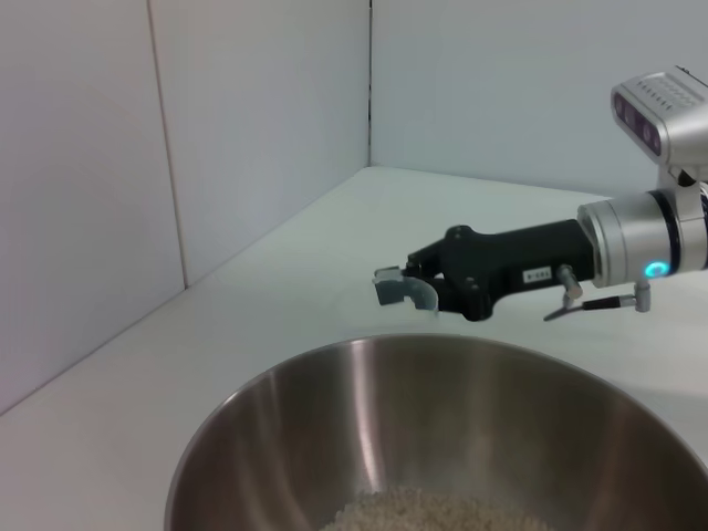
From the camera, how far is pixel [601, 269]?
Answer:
42.0 cm.
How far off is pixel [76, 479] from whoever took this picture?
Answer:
40.1 cm.
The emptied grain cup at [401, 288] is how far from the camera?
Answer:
46.1 cm.
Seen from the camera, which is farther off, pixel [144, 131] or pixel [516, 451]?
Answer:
Pixel [144, 131].
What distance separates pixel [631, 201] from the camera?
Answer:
42.3 cm.
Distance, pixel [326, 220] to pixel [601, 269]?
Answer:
37.9 cm.
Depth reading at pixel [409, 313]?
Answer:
56.8 cm.
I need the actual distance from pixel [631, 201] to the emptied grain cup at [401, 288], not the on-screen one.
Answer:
15.5 cm.
